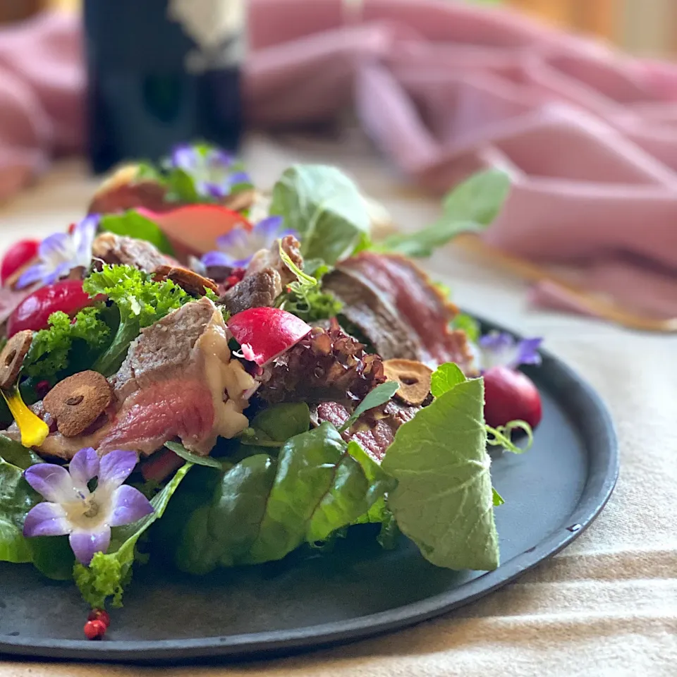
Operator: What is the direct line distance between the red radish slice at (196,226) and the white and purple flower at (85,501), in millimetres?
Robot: Roughly 152 millimetres.
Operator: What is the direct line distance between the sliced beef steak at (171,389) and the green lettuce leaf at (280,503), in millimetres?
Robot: Roughly 51 millimetres.
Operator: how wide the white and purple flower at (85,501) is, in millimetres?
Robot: Roughly 36 millimetres.
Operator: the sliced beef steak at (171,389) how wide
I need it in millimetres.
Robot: Roughly 41 millimetres.
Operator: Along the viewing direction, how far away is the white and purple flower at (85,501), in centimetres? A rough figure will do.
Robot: Roughly 47 centimetres.
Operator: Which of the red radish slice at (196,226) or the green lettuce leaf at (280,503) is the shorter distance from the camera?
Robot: The green lettuce leaf.
